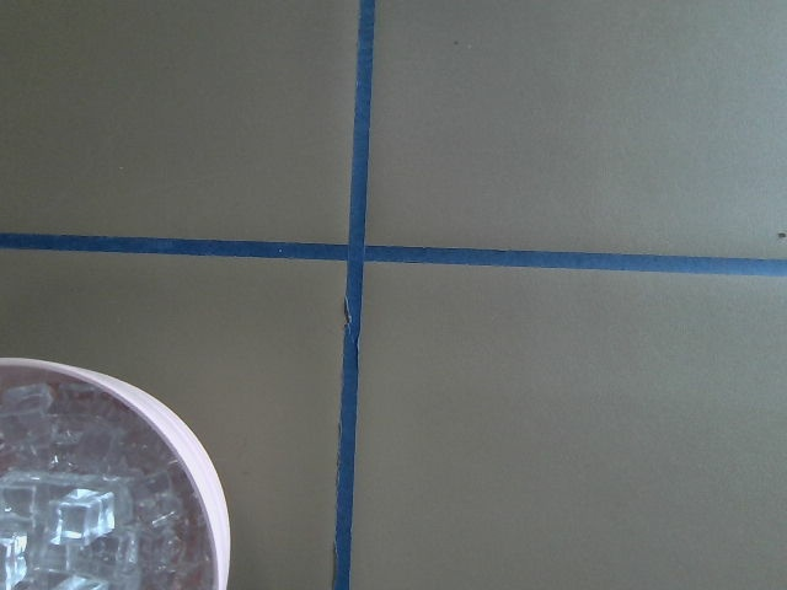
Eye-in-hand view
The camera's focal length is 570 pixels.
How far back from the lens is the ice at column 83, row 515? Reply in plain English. From the look of it, the ice at column 83, row 515 is 29.9 cm from the camera.
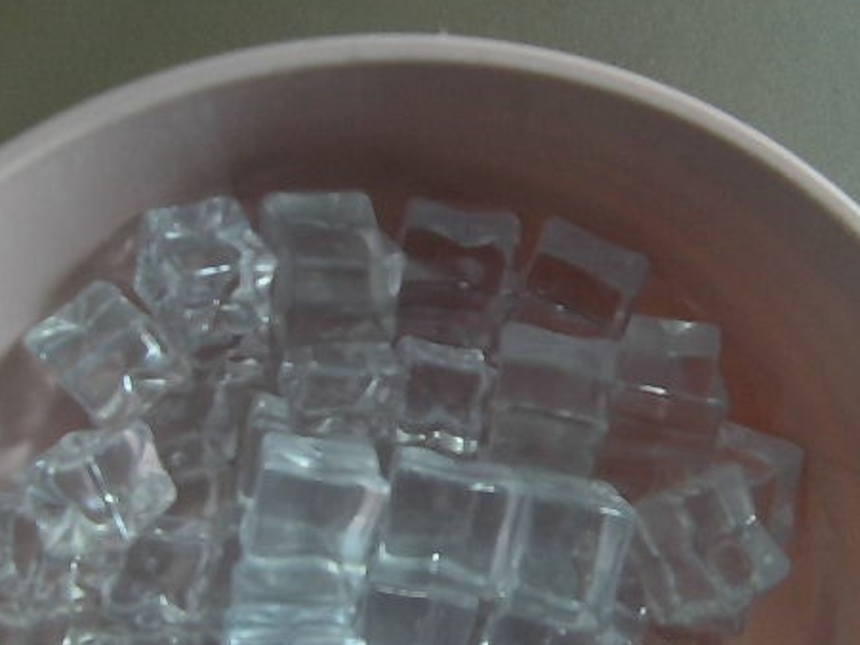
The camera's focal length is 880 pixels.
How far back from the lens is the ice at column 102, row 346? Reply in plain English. From the look of it, the ice at column 102, row 346 is 15.8 cm from the camera.
